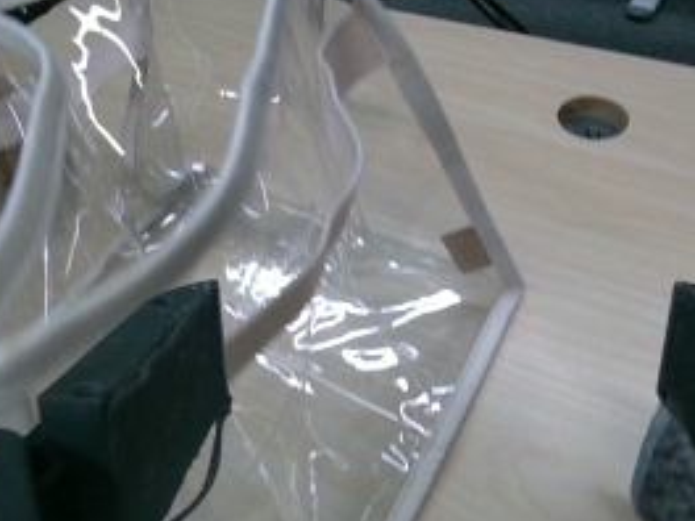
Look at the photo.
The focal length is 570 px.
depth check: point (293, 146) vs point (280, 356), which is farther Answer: Point (293, 146) is further away.
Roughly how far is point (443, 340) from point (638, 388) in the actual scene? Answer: My estimate is 0.101 meters.
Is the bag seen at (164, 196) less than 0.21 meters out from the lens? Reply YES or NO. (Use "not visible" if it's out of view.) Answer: NO
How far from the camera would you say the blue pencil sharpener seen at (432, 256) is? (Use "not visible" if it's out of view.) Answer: not visible
